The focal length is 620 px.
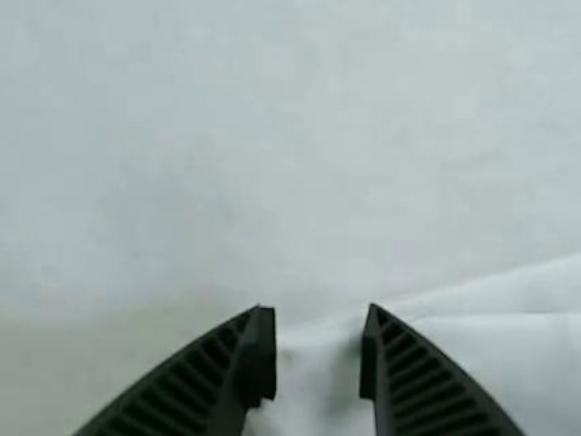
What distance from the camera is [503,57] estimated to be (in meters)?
0.134

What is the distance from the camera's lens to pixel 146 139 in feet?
0.432

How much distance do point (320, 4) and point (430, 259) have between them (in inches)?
2.32

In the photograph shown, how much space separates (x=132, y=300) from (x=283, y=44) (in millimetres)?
62

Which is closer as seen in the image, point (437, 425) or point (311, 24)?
point (437, 425)

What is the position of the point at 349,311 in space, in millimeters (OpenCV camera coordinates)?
(12, 20, 129)

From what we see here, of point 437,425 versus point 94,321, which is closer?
point 437,425

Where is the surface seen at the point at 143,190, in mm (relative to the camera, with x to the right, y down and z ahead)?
(-31, -6, 131)

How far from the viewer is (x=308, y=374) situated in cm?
12.8

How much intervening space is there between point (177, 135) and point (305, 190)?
0.029 metres

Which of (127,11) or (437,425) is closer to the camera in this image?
(437,425)

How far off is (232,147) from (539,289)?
0.071 m

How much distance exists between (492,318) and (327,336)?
1.38 inches

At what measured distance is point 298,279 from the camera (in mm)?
130

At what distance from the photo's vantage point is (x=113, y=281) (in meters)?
0.129

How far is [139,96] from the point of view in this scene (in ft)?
0.434

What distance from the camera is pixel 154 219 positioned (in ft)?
0.428

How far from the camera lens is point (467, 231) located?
0.429 ft

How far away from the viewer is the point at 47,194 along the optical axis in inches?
5.14

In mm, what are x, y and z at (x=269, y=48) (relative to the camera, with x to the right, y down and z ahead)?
(-4, -36, 133)

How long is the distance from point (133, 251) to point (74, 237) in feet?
0.041
